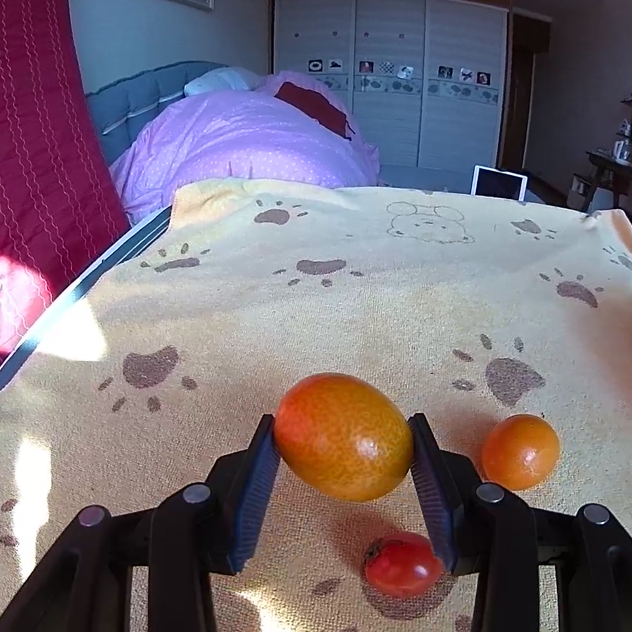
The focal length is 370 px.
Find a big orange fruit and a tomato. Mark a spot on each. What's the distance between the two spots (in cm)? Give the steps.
Big orange fruit: pixel (341, 435), depth ~ 9.8 cm
Tomato: pixel (401, 566), depth ~ 11.4 cm
Gap across the image ~ 6.3 cm
Depth gap = 11.4 - 9.8 = 1.6 cm
Straight-line distance = sqrt(gap across the image**2 + depth gap**2) = sqrt(6.3**2 + 1.6**2) = 6.5 cm
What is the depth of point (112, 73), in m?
1.111
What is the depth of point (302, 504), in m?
0.157
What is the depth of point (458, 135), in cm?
320.5
